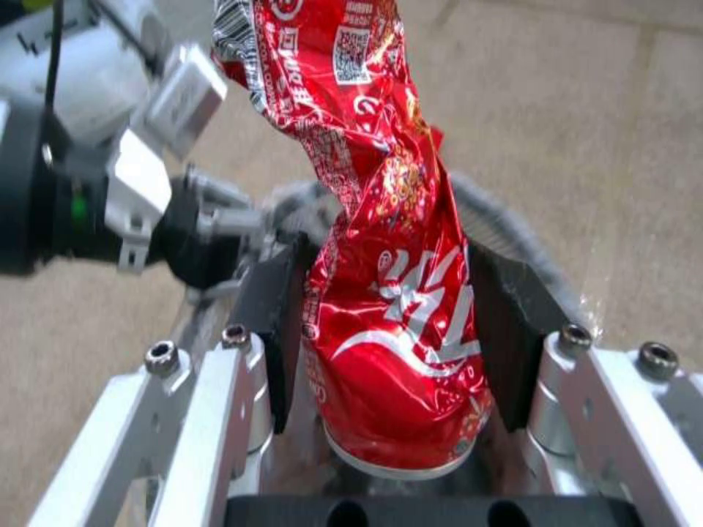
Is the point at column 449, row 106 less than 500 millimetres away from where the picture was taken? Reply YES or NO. NO
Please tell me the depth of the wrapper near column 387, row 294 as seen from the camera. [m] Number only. 0.119
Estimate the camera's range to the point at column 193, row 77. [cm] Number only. 20.1
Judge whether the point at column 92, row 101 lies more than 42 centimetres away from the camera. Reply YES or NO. YES
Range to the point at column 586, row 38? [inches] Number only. 44.2
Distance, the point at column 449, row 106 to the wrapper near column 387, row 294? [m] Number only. 0.988
